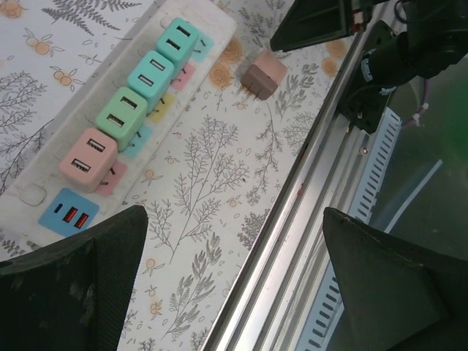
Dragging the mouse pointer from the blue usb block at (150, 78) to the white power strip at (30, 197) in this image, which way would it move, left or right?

left

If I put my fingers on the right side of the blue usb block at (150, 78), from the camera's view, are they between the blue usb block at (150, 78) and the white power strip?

no

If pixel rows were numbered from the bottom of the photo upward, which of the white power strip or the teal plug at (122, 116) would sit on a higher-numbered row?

the teal plug

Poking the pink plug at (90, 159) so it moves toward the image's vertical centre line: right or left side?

left

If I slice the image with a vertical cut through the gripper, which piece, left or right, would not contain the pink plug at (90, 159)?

right

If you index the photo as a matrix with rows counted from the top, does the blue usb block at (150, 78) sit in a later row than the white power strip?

no

